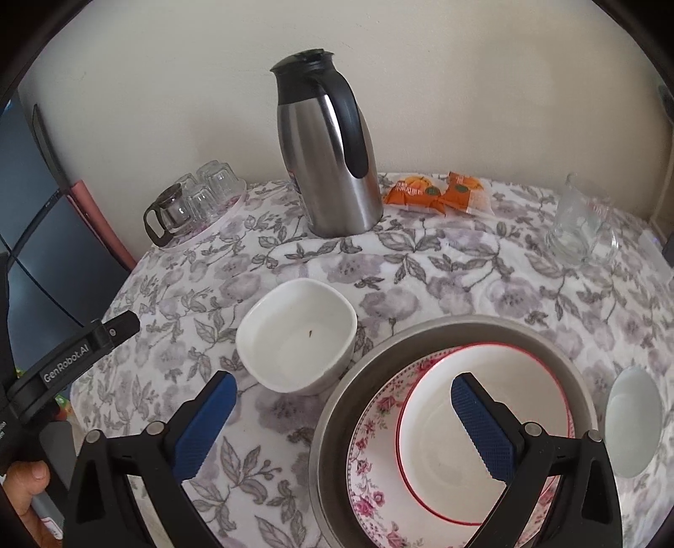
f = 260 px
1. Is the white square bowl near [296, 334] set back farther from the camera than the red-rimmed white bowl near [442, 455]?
yes
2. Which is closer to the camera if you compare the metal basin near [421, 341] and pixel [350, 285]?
the metal basin near [421, 341]
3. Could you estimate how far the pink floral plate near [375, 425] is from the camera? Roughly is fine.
0.18 m
